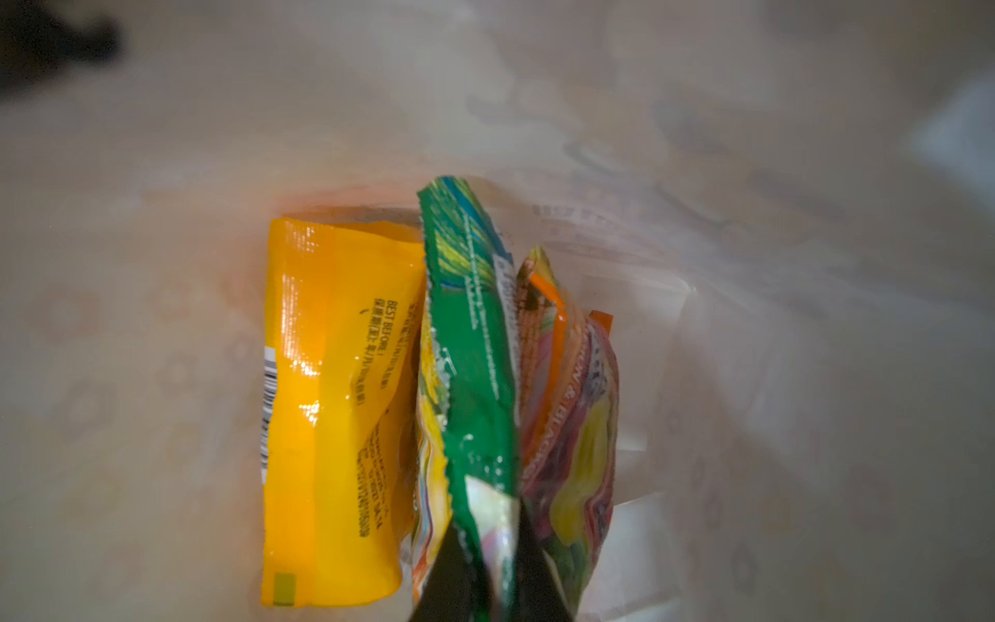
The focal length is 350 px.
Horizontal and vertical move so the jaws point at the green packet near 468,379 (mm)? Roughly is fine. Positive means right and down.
-4, -42

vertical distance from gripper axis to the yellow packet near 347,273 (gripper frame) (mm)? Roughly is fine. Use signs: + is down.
-45

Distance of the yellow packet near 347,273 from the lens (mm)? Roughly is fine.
116

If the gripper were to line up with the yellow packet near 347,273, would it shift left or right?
left

